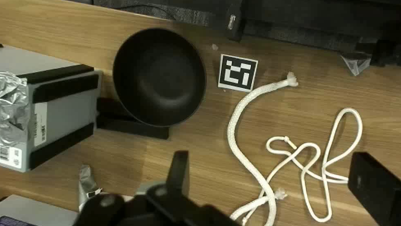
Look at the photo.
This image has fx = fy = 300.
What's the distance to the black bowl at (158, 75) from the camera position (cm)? 58.8 centimetres
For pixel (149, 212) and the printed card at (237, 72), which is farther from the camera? the printed card at (237, 72)
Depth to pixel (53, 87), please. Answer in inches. 18.8 inches
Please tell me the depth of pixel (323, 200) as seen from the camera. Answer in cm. 59.1 centimetres
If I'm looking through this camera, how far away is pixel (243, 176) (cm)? 61.7 centimetres
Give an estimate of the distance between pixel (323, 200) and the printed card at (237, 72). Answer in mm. 310 millimetres
